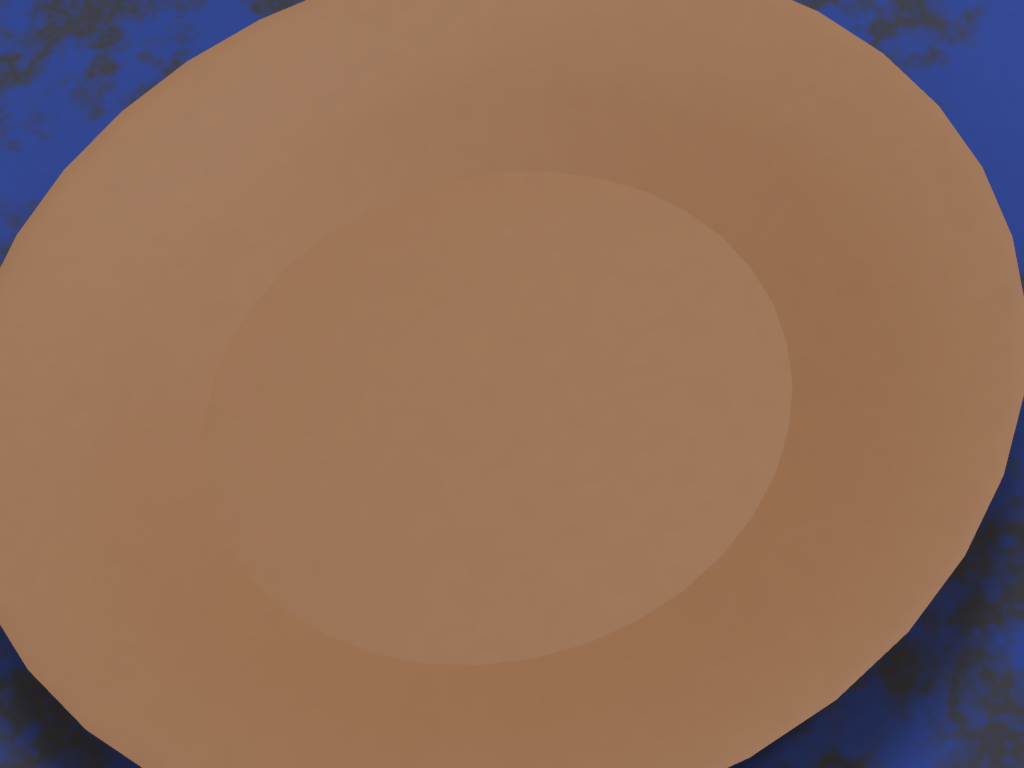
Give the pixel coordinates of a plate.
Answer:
(499, 387)

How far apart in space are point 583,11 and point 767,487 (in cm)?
10.4

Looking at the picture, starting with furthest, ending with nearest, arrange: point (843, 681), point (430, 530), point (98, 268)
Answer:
point (98, 268) > point (430, 530) > point (843, 681)

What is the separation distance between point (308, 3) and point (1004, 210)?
0.134 metres

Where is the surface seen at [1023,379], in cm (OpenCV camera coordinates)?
(8.1, -0.1, 43.6)

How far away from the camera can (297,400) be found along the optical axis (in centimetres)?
47.8

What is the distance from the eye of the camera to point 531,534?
1.490 ft

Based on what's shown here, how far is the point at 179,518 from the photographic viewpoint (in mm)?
465

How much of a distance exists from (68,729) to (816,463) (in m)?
0.131

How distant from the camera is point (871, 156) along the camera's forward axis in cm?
47.3

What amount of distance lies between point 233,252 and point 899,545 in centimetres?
14.0

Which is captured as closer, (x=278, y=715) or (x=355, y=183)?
(x=278, y=715)

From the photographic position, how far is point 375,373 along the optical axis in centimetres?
47.9

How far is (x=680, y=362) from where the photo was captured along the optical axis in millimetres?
469

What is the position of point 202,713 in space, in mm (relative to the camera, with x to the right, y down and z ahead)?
(-49, 52, 431)

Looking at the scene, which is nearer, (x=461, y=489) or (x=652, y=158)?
(x=461, y=489)

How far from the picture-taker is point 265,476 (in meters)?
0.470

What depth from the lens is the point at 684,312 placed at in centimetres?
47.5
